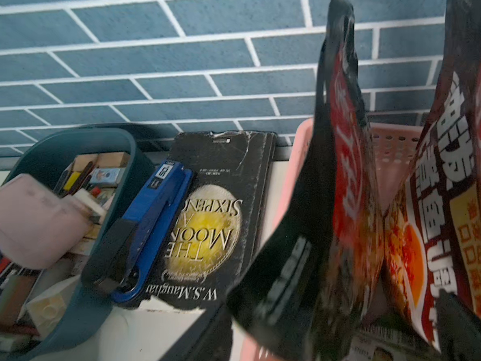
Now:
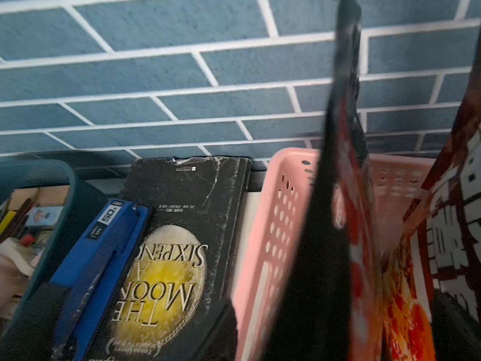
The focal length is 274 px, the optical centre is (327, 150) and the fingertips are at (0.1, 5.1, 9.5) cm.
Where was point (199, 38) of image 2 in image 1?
[252, 27]
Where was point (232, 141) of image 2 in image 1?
[263, 117]
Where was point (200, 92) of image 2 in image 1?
[245, 71]
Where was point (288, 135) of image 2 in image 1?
[310, 112]
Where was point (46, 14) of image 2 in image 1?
[143, 6]
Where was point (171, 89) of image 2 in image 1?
[222, 68]
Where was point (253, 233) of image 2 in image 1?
[281, 194]
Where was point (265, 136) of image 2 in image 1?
[291, 112]
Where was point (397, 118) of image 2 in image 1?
[401, 98]
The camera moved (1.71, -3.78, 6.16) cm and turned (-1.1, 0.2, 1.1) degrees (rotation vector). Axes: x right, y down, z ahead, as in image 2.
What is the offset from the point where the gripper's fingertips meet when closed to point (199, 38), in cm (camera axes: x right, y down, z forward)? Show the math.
Same point in image 1: (252, 27)
Lens distortion: small
Corrected for the turn = (252, 27) rotated by (1.1, -0.2, -1.1) degrees = (248, 22)
Disparity in x = 248 - 199 = 49 px
Pixels from centre = 248 - 327 = -79 px
Depth = (focal length * move right - pixels from centre * move ahead) / disparity = (274 * 1.71 - (-79) * 6.16) / 49 = (468.54 - (-486.64)) / 49 = 955.18 / 49 = 19.5 cm
Right of the camera: about -9.1 cm
Down from the camera: about -7.5 cm
From the fingertips = (right, down, depth) - fingertips = (-9.1, -7.5, 19.5) - (0.1, 5.1, 9.5) = (-9.2, -12.6, 10.0) cm
Would the fingertips close on that exact spot? no
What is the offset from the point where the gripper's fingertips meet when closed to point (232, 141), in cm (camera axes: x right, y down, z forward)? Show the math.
Same point in image 1: (263, 117)
Lens distortion: small
Corrected for the turn = (263, 117) rotated by (1.1, -0.2, -1.1) degrees = (261, 113)
Disparity in x = 261 - 232 = 29 px
Pixels from centre = 261 - 327 = -66 px
Depth = (focal length * move right - pixels from centre * move ahead) / disparity = (274 * 1.71 - (-66) * 6.16) / 29 = (468.54 - (-406.56)) / 29 = 875.1 / 29 = 30.2 cm
Right of the camera = (x - centre x) * depth / focal length = (232 - 327) * 30.2 / 274 = -10.5 cm
Down from the camera = (y - centre y) * depth / focal length = (141 - 150) * 30.2 / 274 = -1.0 cm
From the fingertips = (right, down, depth) - fingertips = (-10.5, -1.0, 30.2) - (0.1, 5.1, 9.5) = (-10.6, -6.1, 20.7) cm
Would the fingertips close on that exact spot? no
